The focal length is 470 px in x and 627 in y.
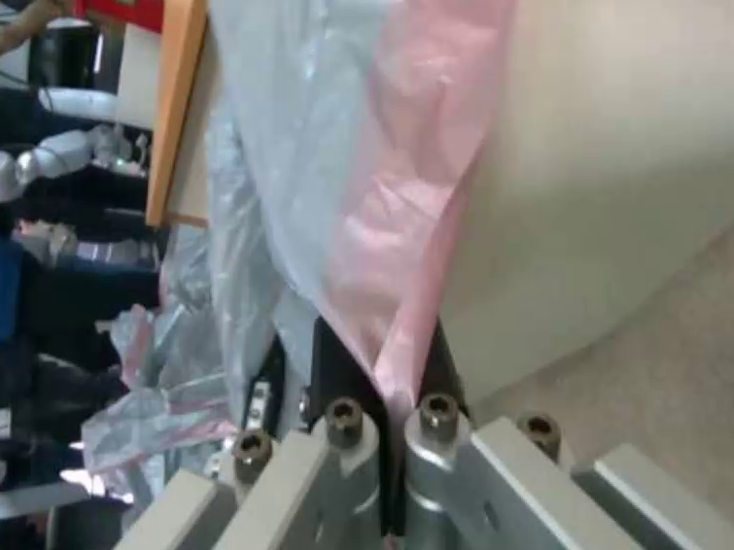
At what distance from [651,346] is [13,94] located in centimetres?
206.5

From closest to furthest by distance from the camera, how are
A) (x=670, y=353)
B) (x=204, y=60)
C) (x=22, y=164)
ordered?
(x=204, y=60), (x=670, y=353), (x=22, y=164)

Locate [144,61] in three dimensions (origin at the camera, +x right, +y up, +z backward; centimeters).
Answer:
(-50.9, 36.6, -103.7)

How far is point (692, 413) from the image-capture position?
44.8cm

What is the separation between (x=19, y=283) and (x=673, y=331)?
2.08 metres

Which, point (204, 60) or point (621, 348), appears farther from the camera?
point (621, 348)

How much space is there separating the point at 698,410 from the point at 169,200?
1.719ft

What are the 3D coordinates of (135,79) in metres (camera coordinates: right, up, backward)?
(-0.539, 0.343, -1.056)

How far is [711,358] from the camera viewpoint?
0.44 m

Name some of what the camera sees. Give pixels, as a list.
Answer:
- pink band (412, 220)

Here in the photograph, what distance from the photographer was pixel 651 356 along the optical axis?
0.48 m

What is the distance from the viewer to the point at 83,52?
1.62 meters

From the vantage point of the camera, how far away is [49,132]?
177.6 centimetres

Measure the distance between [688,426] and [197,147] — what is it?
1.620ft

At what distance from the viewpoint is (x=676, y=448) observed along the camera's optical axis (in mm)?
457

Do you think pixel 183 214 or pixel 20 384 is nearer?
pixel 183 214

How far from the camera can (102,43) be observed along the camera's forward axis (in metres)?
1.54

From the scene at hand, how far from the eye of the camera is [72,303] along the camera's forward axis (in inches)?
74.64
